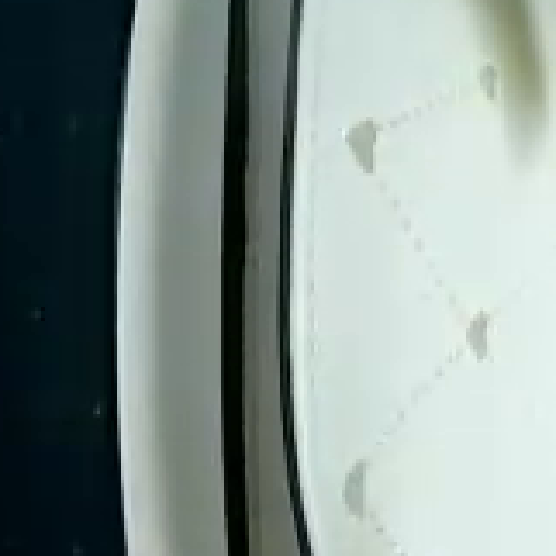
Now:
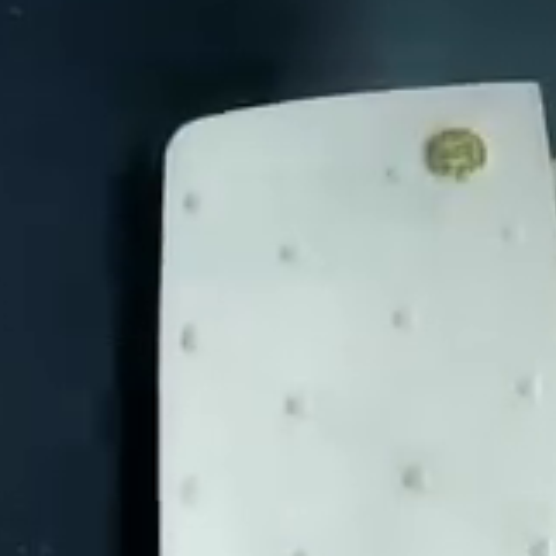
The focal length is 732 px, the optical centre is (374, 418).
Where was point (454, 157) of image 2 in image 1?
moved
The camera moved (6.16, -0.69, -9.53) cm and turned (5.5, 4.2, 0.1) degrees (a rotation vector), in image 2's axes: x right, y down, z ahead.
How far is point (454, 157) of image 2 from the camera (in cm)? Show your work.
Match in image 1: it moved, so can't triangulate
Estimated depth ≈ 21.4 cm
